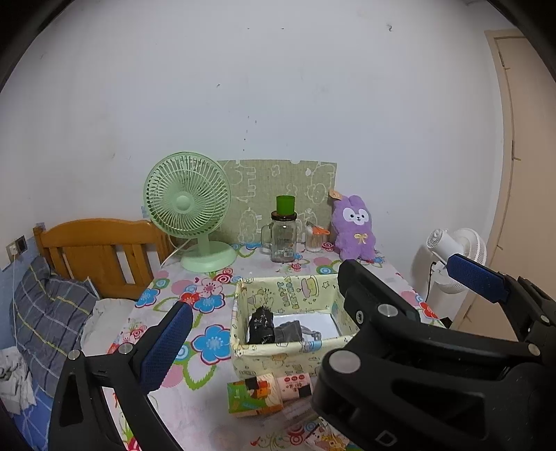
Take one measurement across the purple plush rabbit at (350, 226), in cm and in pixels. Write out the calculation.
Physical size ≈ 13.6 cm
Opposite edges: (330, 227), (372, 225)
Apparent size = √((372 - 330)² + (227 - 225)²) = 42 px
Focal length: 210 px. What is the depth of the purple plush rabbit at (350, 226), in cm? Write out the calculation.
Depth = focal length × physical size / apparent size = 210 × 13.6 / 42 = 68.0 cm
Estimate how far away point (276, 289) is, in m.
0.381
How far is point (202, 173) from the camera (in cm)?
42.7
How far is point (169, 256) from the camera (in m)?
0.643
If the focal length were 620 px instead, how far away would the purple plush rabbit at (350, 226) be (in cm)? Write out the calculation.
Depth = focal length × physical size / apparent size = 620 × 13.6 / 42 = 200.8 cm
